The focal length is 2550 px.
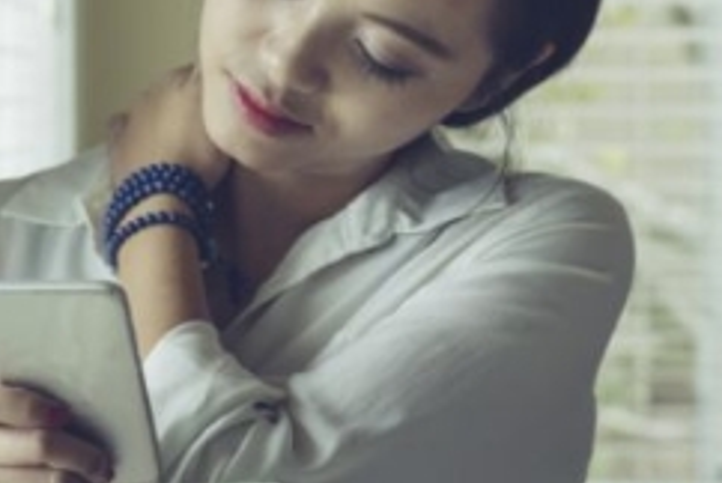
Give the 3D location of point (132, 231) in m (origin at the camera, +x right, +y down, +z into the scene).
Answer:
(-0.13, -0.01, 1.42)

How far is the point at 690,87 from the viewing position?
3531 mm

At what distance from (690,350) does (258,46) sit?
2257 mm

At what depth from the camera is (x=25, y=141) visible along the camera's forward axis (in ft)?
8.93

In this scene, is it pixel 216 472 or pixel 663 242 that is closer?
pixel 216 472

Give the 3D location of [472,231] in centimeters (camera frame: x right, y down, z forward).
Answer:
(6, -1, 147)

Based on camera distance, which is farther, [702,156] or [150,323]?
[702,156]

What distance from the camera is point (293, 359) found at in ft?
4.75

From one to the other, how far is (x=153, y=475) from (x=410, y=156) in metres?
0.36

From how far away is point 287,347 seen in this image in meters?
1.45

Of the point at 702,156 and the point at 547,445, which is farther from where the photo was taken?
the point at 702,156

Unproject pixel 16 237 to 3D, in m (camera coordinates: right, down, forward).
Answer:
(-0.20, 0.00, 1.47)

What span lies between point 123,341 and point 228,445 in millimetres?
130

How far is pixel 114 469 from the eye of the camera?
1.20m

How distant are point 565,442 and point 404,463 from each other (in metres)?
0.13

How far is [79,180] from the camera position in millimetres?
1487

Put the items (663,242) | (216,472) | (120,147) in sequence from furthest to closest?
(663,242), (120,147), (216,472)

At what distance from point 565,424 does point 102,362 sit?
1.06 ft

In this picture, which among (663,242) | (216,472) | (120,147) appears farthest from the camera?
(663,242)

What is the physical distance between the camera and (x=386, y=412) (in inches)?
51.1

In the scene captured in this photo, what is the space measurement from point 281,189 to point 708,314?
82.6 inches

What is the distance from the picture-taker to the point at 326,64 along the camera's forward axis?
4.46ft

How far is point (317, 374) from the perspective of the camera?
4.37ft
